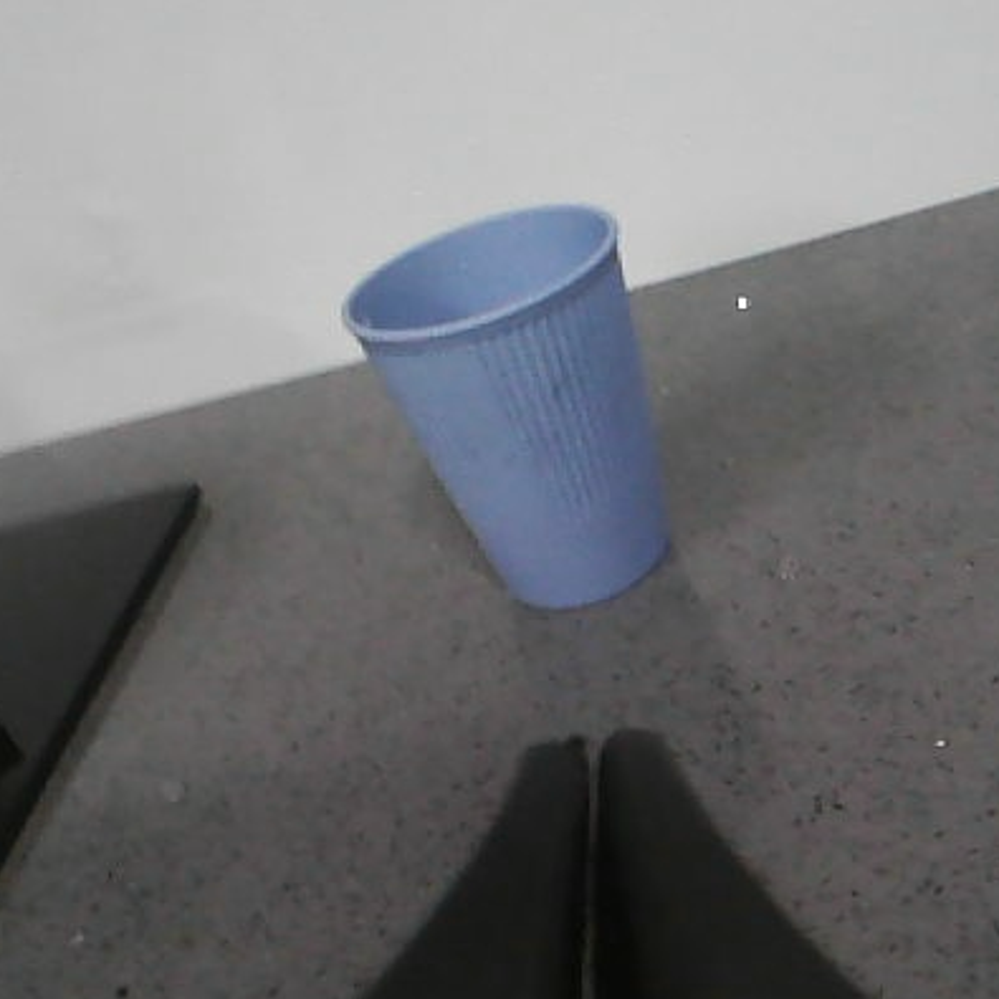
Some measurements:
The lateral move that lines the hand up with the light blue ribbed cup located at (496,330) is 2.3 cm to the left.
